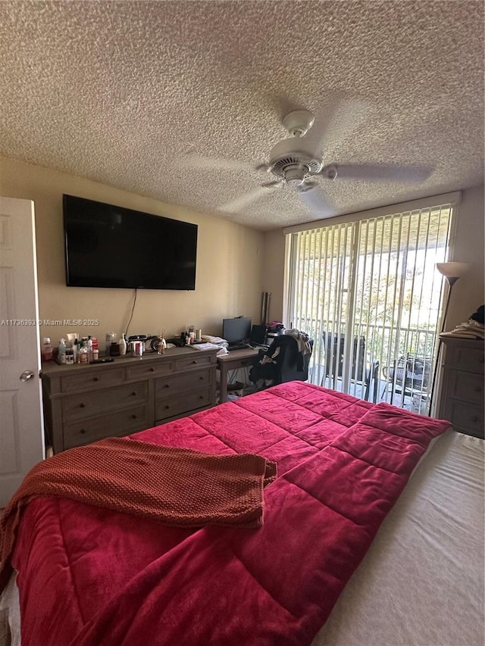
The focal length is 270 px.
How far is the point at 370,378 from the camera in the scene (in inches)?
122

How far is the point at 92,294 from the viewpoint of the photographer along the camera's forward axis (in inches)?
102

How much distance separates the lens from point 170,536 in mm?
847

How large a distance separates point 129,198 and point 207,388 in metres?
2.13

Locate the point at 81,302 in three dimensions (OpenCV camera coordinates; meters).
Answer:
(-1.52, -0.19, 2.54)

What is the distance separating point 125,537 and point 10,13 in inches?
74.5

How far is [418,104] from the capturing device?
55.7 inches

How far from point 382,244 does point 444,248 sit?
22.5 inches

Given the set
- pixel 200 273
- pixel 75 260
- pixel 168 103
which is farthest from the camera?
pixel 200 273

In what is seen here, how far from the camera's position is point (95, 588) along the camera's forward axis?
681mm

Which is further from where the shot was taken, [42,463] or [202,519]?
[42,463]

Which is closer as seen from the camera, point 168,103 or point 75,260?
point 168,103

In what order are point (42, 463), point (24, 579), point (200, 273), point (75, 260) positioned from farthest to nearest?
point (200, 273)
point (75, 260)
point (42, 463)
point (24, 579)

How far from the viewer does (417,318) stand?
2812mm

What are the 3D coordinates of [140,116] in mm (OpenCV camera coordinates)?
(-587, -1191, 1550)

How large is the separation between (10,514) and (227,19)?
6.81ft

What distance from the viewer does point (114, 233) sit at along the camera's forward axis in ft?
8.33

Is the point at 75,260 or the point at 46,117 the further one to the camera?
the point at 75,260

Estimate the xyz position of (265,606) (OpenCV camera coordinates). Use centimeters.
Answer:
(6, 69, 65)

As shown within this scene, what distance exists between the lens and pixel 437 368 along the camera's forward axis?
2680 millimetres

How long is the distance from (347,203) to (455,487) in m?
2.64

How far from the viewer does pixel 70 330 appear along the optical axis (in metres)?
2.51

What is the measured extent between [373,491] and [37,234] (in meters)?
2.89
